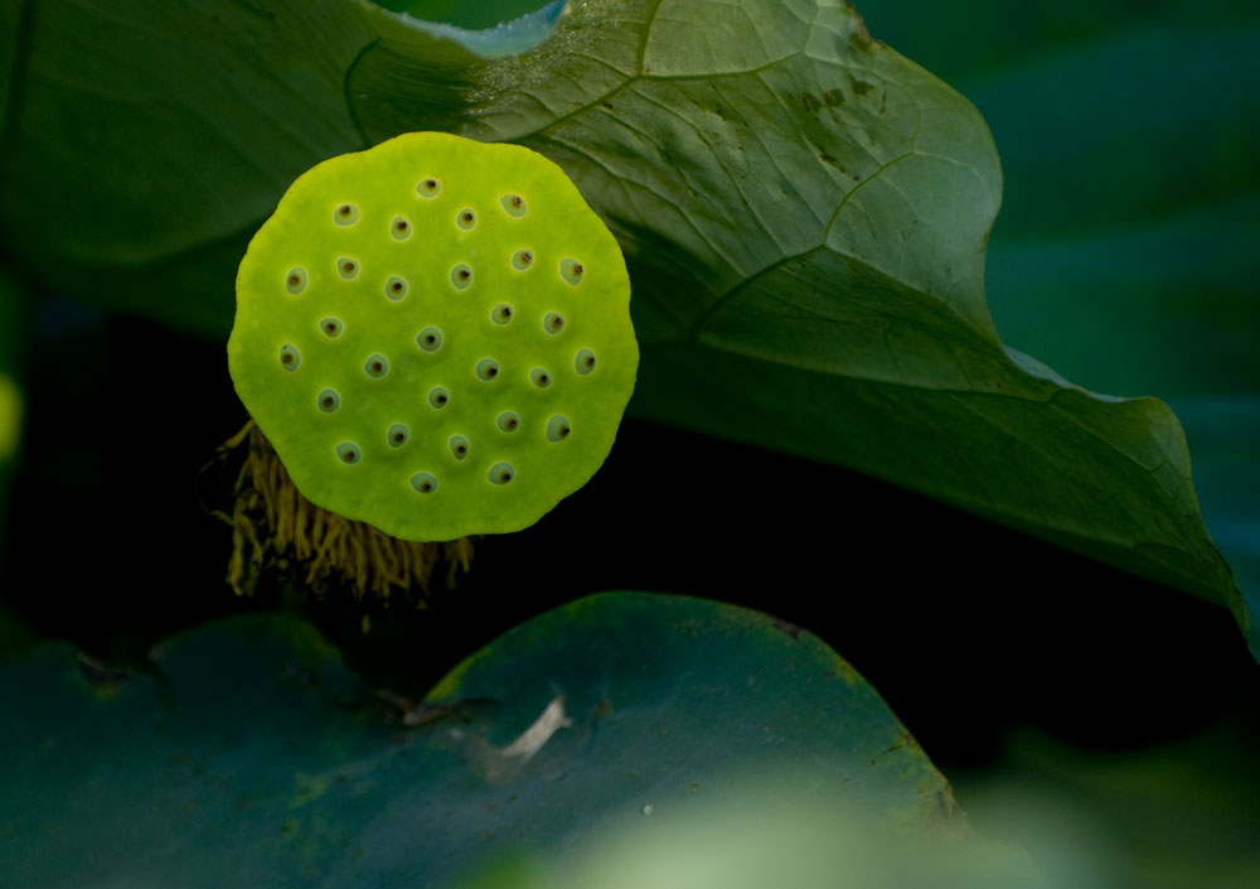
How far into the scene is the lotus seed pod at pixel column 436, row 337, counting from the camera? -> 299 mm
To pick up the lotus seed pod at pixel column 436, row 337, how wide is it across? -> 72 mm
